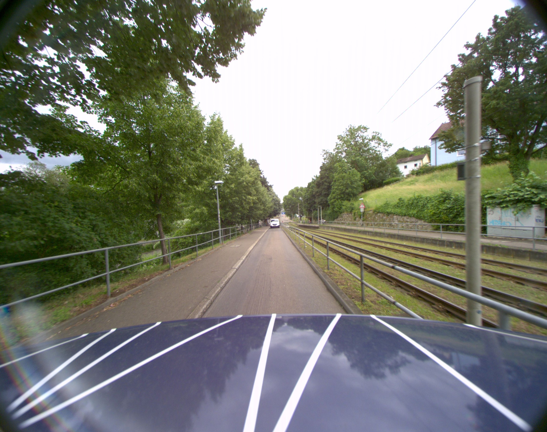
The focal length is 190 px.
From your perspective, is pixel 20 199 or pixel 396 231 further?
pixel 396 231

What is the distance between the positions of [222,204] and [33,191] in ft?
35.3

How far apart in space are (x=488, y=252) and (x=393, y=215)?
12.8 metres

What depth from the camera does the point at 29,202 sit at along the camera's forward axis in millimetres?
3820

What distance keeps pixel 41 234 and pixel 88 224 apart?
2.89 ft

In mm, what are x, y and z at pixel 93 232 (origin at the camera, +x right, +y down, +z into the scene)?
(-4258, 347, 4515)

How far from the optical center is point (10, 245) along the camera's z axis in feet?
11.4

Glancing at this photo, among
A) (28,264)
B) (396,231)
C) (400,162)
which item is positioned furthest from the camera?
(400,162)

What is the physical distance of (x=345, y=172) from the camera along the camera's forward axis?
37578 millimetres

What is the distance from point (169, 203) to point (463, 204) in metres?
17.2

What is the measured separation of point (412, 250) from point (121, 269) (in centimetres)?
1282

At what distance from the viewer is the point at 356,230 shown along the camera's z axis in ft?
75.9

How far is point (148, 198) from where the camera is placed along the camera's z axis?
19.6 feet

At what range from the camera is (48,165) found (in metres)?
27.9

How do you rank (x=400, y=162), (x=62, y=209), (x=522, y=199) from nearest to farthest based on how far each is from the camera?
(x=62, y=209) → (x=522, y=199) → (x=400, y=162)

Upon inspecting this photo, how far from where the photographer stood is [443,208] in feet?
45.6

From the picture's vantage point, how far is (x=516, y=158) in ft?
46.6

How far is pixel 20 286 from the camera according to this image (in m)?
3.58

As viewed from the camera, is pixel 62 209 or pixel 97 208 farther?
pixel 97 208

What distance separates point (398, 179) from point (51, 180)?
195 feet

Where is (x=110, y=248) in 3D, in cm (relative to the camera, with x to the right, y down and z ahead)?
(-407, 75, 476)

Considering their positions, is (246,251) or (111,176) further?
(246,251)

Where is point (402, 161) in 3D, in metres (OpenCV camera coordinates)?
(38.69, -17.06, 58.29)
